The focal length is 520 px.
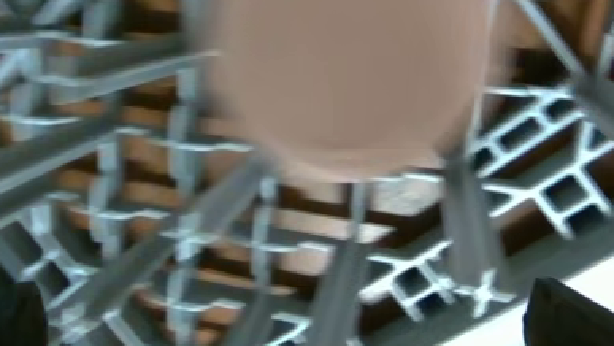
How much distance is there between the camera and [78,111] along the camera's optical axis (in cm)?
22.5

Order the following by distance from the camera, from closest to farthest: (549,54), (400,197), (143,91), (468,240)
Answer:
(468,240) < (549,54) < (400,197) < (143,91)

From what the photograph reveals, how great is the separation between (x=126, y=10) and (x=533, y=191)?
17.8cm

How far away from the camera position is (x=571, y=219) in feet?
0.64

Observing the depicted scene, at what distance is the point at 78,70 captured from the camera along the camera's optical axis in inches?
5.15

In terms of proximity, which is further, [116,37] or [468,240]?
[116,37]

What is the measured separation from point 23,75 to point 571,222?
0.23 metres

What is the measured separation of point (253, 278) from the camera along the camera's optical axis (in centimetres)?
23.2

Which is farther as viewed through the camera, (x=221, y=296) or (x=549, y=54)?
(x=221, y=296)

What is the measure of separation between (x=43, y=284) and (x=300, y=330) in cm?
13.8

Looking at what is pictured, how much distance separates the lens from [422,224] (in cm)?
20.5

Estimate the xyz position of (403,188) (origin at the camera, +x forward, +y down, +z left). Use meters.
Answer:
(0.198, 0.005, -0.037)

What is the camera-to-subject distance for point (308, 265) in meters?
0.22

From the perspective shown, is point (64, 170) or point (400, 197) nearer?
point (400, 197)

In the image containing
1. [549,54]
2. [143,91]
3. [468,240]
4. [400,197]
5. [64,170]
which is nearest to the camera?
[468,240]

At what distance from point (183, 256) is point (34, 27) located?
119 mm

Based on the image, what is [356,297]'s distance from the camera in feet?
0.64

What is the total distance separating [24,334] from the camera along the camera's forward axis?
0.09 m

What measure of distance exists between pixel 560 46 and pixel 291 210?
0.383 feet

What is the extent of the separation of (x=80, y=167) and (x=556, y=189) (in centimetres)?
20.8

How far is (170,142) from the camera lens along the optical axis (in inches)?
8.22

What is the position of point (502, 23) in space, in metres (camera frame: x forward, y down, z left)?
(0.179, -0.053, -0.068)

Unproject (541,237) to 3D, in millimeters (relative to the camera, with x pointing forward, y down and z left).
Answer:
(198, 24, -88)
